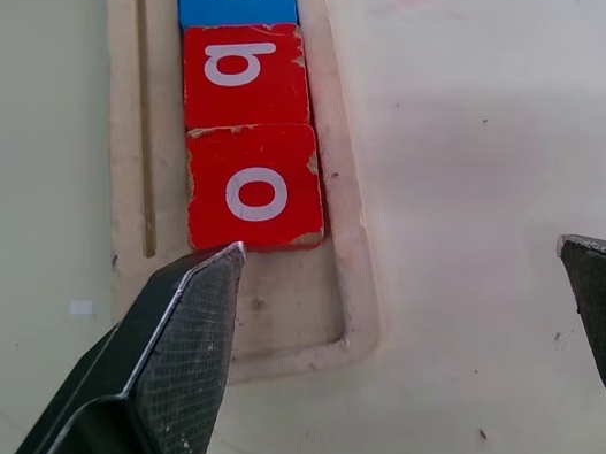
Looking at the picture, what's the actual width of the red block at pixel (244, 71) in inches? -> 1.2 inches.
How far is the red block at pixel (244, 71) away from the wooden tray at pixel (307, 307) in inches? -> 2.4 inches.
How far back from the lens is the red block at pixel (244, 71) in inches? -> 4.6 inches.
